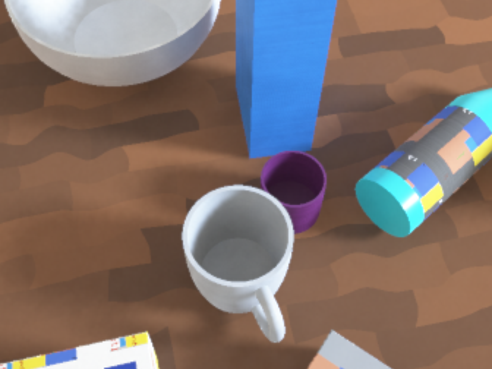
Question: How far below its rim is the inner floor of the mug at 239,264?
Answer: Approximately 7 centimetres

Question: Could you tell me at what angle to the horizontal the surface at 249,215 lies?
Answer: Approximately 86°

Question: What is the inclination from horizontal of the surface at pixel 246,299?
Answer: Approximately 87°

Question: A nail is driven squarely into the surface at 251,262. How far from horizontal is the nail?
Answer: Approximately 90°

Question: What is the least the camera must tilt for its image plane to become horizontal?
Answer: Approximately 30°

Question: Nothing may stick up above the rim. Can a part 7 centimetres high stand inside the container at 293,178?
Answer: No

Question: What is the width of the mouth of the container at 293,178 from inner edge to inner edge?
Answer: Approximately 4 centimetres

